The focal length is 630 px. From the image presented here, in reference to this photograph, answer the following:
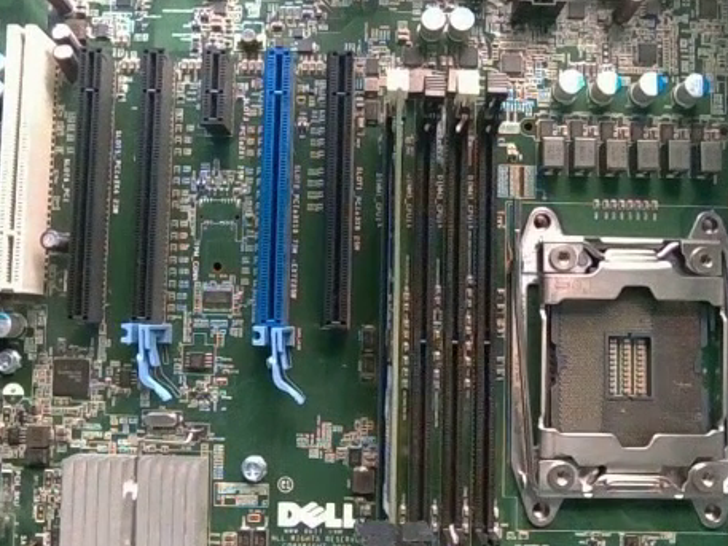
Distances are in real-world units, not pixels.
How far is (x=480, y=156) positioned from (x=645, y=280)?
0.067 metres

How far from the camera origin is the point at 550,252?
0.670 ft

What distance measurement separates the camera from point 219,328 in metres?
0.207

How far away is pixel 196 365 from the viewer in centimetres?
20.4

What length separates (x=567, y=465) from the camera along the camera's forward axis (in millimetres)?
196

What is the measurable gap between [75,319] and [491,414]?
0.136 m

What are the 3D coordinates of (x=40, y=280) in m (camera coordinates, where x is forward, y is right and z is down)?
(0.205, -0.106, 0.003)

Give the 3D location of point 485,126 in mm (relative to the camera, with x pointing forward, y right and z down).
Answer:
(209, 40, -48)

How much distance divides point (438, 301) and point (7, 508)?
15.7cm

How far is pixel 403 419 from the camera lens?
20.2 centimetres

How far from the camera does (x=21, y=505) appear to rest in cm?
20.1

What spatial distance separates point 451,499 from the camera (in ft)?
0.650

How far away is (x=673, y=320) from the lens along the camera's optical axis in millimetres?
204

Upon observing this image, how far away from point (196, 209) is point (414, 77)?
0.281 ft

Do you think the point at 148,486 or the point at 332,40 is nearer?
the point at 148,486

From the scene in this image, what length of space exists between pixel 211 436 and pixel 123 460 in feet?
0.091

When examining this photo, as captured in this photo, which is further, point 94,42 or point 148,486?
point 94,42

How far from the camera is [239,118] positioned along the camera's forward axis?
21.5 cm

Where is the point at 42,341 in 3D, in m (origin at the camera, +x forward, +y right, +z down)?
(0.207, -0.107, 0.023)

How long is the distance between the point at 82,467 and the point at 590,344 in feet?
0.546
